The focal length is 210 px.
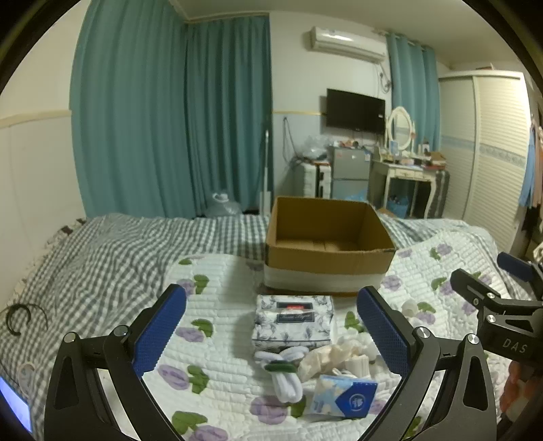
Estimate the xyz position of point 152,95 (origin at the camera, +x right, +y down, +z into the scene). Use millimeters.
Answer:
(-852, -968, 1126)

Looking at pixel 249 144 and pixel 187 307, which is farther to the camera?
pixel 249 144

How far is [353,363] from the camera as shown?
0.203m

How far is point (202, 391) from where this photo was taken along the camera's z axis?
7.74 inches

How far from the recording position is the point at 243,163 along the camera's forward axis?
2.127 metres

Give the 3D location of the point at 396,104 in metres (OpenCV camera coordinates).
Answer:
(1.460, -1.426, 1.763)

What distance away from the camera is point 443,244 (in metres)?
0.400

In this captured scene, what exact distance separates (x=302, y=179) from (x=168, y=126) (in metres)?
1.272

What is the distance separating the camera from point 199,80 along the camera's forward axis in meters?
1.688

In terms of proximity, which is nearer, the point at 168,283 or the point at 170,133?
the point at 168,283

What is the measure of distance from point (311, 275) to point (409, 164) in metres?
2.206

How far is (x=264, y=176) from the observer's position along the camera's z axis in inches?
82.40

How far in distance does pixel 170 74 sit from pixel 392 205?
2.485 metres

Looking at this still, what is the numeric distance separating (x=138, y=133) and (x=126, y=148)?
17.7cm

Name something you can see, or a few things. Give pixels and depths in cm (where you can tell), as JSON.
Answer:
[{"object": "quilt", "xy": [217, 353], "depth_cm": 25.1}, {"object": "blue tissue pack", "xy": [344, 396], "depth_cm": 16.5}, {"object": "cardboard box", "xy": [328, 249]}, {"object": "floral tissue packet", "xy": [294, 321], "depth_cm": 25.7}]

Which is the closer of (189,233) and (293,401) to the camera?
(293,401)

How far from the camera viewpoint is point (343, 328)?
0.294 m

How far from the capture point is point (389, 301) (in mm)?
334
